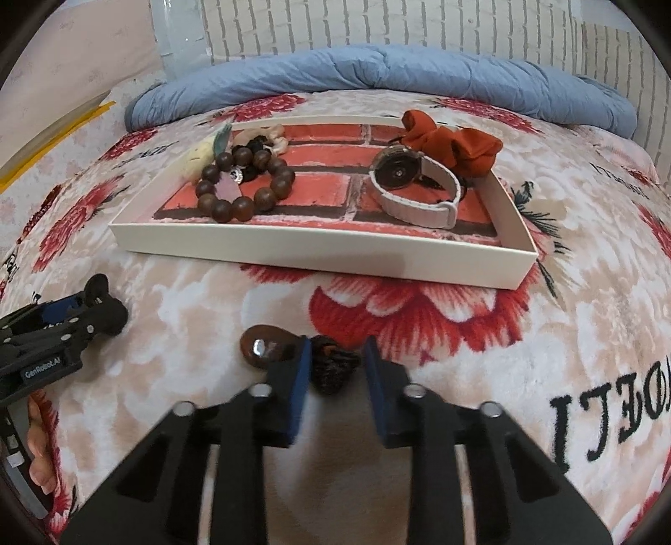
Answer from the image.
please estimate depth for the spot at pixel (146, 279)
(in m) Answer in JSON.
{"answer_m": 0.169}
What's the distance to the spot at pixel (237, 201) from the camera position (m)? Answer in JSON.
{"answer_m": 0.185}
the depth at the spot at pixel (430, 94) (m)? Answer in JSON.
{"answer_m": 0.557}
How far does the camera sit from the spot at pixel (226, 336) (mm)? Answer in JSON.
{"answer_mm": 137}
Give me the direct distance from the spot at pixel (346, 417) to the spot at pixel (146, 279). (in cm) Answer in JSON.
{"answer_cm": 18.2}
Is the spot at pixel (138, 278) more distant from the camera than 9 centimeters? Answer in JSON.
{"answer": true}
